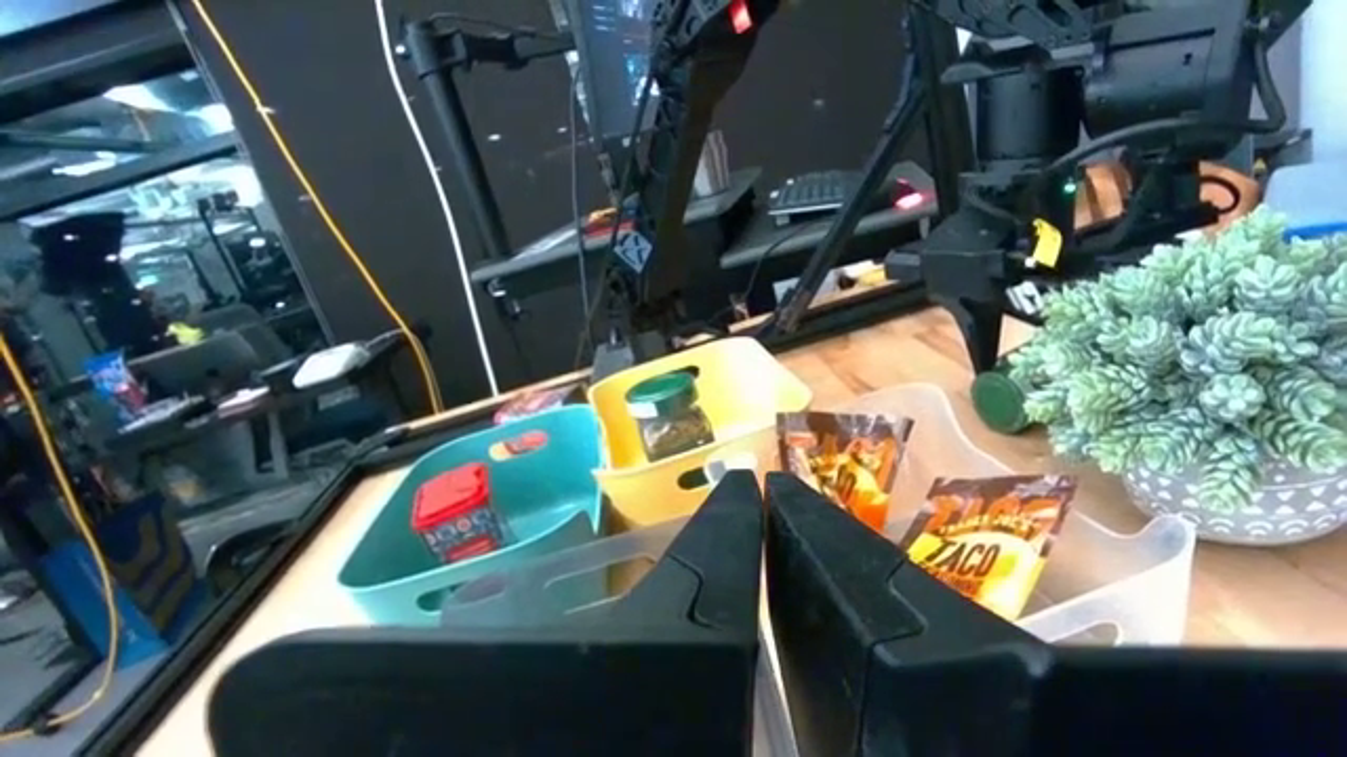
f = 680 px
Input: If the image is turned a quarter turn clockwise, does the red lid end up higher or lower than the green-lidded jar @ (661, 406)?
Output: higher
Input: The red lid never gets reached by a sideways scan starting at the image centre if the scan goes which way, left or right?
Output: right
